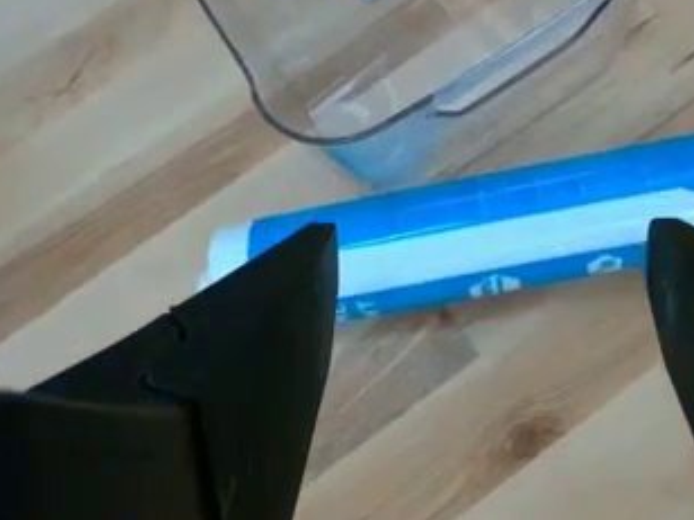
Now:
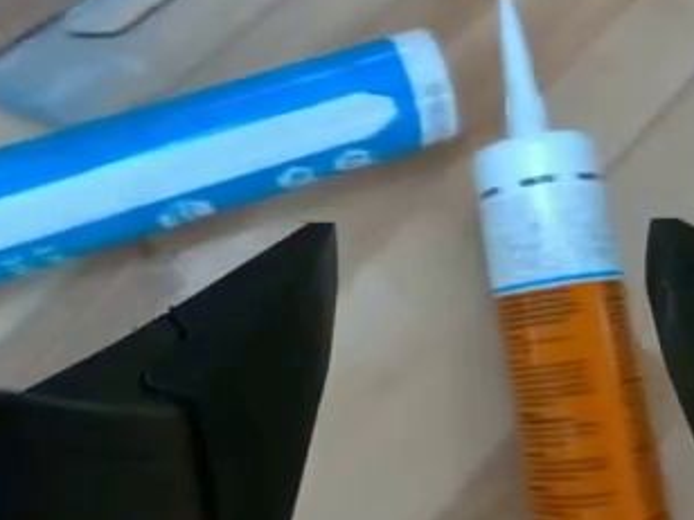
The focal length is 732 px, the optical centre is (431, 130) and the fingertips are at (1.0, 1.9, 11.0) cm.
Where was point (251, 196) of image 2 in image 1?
[553, 277]
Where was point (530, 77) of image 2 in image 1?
out of view
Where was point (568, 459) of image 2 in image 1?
out of view
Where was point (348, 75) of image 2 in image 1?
[669, 169]
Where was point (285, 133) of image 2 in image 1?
[601, 221]
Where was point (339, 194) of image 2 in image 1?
[637, 286]
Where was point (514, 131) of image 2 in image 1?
out of view
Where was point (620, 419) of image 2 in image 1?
out of view
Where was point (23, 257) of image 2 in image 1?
[347, 309]
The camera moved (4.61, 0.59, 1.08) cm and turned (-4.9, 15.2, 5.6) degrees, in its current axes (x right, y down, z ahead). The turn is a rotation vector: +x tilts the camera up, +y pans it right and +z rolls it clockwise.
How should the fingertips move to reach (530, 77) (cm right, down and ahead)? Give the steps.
Match in image 1: out of view, so can't triangulate
Depth ≈ 30.2 cm
Right of the camera = (x - centre x) · depth / focal length = (530 - 431) · 30.2 / 732 = 4.1 cm
Down from the camera = (y - centre y) · depth / focal length = (77 - 130) · 30.2 / 732 = -2.2 cm
Offset = (right, down, depth) - fingertips = (4.1, -2.2, 30.2) - (1.0, 1.9, 11.0) = (3.1, -4.1, 19.2) cm
If I closed now, would that point be between the fingertips? no
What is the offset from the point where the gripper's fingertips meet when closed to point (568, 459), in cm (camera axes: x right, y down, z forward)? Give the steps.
Match in image 1: out of view, so can't triangulate
Depth ≈ 24.9 cm
Right of the camera = (x - centre x) · depth / focal length = (568 - 431) · 24.9 / 732 = 4.7 cm
Down from the camera = (y - centre y) · depth / focal length = (459 - 130) · 24.9 / 732 = 11.2 cm
Offset = (right, down, depth) - fingertips = (4.7, 11.2, 24.9) - (1.0, 1.9, 11.0) = (3.7, 9.3, 13.9) cm
If I closed now, would that point be between the fingertips? no
